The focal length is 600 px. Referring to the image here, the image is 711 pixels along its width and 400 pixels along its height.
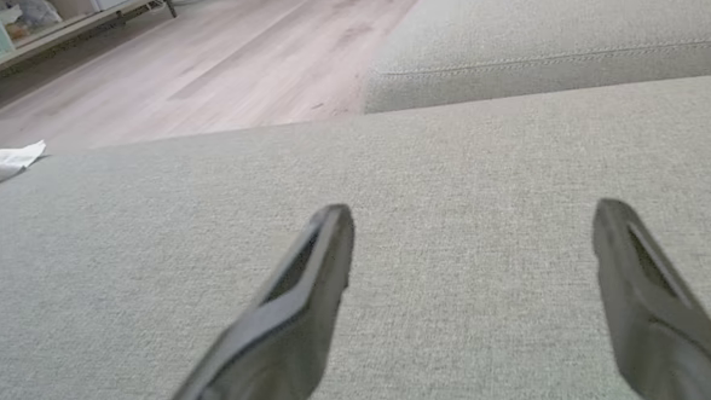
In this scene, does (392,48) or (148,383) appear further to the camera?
(392,48)

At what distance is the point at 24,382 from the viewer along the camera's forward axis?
286 millimetres

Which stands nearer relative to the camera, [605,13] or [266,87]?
[605,13]

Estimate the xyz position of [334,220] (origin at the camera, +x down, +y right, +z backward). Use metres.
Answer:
(0.003, -0.003, -0.104)

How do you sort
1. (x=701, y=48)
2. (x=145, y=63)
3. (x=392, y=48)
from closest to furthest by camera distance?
(x=701, y=48), (x=392, y=48), (x=145, y=63)

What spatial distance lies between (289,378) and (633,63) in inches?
22.99

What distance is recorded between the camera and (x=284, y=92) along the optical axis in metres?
1.772

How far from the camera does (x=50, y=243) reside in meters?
0.394

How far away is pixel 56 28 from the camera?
2.591 metres

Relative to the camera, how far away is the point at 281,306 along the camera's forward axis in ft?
0.286

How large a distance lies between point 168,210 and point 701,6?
543 mm

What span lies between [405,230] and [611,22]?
0.437 metres

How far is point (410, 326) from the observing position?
0.238m

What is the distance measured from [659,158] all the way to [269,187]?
0.227 meters

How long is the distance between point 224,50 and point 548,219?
224.1cm

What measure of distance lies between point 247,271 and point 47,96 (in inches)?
91.94

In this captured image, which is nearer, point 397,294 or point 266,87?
point 397,294

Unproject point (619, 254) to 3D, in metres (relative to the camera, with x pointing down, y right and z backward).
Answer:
(0.009, 0.042, -0.090)

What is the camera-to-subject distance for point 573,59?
0.587m

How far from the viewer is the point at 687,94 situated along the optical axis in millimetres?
362

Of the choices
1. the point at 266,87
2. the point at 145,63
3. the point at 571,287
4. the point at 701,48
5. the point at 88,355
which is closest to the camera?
the point at 571,287

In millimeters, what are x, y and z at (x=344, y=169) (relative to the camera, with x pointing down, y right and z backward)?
(-19, -6, -372)

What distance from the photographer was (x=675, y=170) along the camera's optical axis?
0.276 meters
